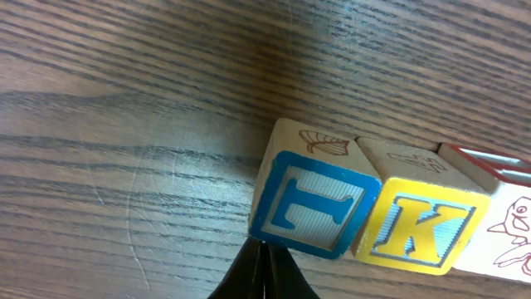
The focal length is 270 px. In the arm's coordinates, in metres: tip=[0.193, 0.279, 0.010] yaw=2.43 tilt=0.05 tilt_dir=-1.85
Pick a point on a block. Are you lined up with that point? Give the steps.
Block: pixel (318, 187)
Going straight down, the gripper lands at: (263, 215)
Offset right in the image ≈ 0.014 m
Offset up in the image ≈ 0.032 m
Image right, in the arm's axes = (cos(yaw), sin(yaw)) = (cos(2.43), sin(2.43)) = (-0.757, 0.653)
Image up, in the arm's axes = (-sin(yaw), cos(yaw)) = (-0.653, -0.757)
Move = offset right · image right + offset up · image up = 0.014 · (-0.757, 0.653) + 0.032 · (-0.653, -0.757) = (-0.031, -0.015) m
Goal = tip + move = (0.193, 0.279) + (-0.031, -0.015) = (0.162, 0.264) m
Distance to move = √((-0.031)² + (-0.015)²) = 0.034 m
Lined up (within 0.02 m)? 0.034 ≥ 0.02, so no
